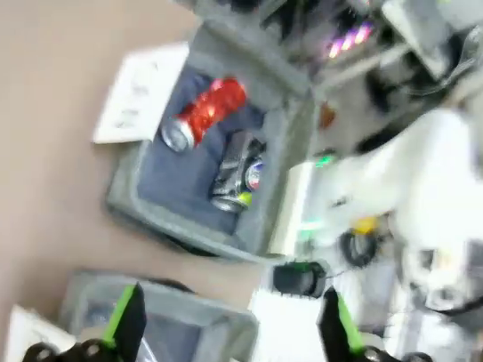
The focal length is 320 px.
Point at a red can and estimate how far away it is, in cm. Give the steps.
Pixel: (202, 111)
Edge pixels: (193, 101), (213, 125)
Apparent size = √((213 − 193)² + (125 − 101)²) = 31 px
True size ≈ 4.1 cm
Depth = focal length × true size / apparent size = 320 × 4.1 / 31 = 42.3 cm
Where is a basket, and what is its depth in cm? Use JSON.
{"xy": [181, 237], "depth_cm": 33.0}
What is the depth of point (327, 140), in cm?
166.3
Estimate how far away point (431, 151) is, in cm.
38.7
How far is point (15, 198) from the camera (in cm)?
33.3
